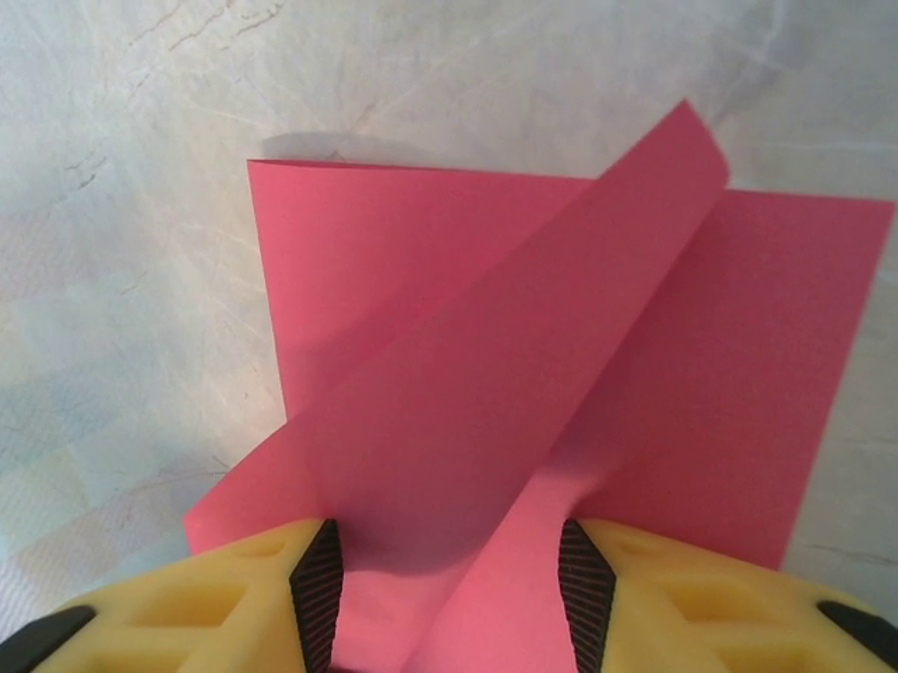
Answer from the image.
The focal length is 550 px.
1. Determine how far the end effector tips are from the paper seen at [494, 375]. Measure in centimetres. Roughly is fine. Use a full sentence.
The straight-line distance between the gripper tips and the paper seen at [494, 375] is 3 centimetres.
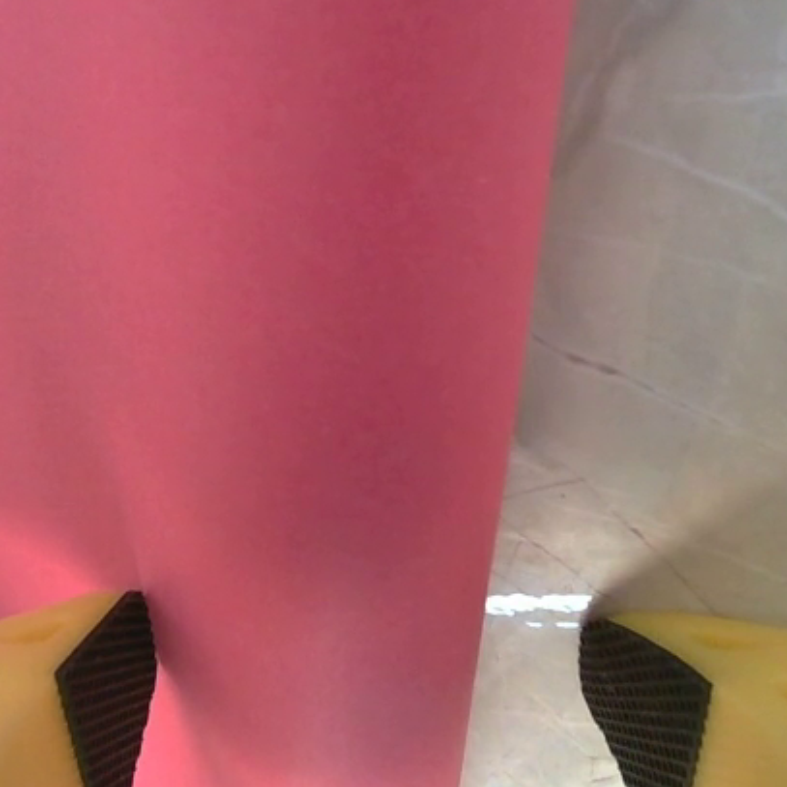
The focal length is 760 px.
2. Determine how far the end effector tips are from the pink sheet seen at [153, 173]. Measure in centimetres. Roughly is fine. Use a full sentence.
The straight-line distance between the gripper tips and the pink sheet seen at [153, 173] is 6 centimetres.
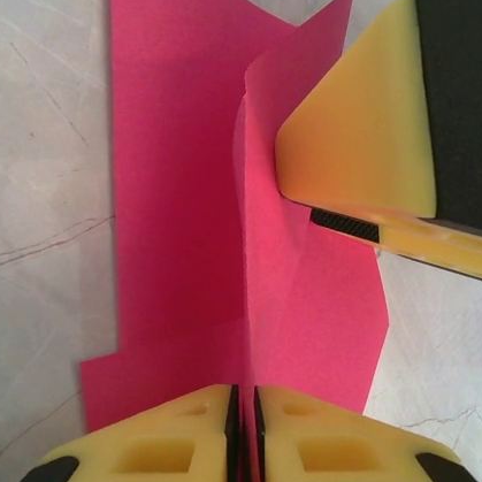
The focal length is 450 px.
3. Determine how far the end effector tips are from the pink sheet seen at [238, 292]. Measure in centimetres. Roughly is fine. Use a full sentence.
The straight-line distance between the gripper tips and the pink sheet seen at [238, 292] is 3 centimetres.
